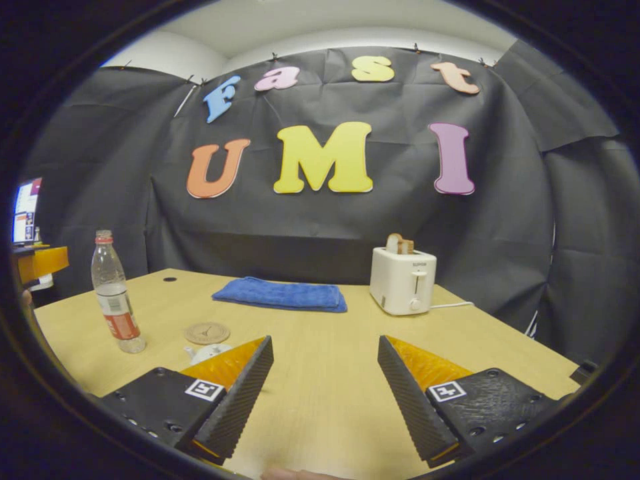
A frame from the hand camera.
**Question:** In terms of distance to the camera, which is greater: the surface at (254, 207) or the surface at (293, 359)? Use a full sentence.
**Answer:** Comparing the surface at (293, 359) and the surface at (254, 207), the more distant object is the surface at (254, 207).

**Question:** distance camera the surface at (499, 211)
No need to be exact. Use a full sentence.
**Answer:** Measured from the camera, the surface at (499, 211) is 21 inches away.

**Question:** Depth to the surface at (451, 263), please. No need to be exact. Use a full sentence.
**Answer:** Along the camera's viewing axis, the surface at (451, 263) is 25 inches out.

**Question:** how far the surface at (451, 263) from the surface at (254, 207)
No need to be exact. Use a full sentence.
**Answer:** The distance separating the surface at (451, 263) and the surface at (254, 207) is roughly 29 inches.

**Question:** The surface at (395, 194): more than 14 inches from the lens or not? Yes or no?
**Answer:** yes

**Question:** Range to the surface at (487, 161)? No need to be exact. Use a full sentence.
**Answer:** In this image, the depth of the surface at (487, 161) is roughly 21 inches.

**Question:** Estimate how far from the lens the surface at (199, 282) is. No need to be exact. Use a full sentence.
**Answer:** The distance between the lens and the surface at (199, 282) is 26 inches.

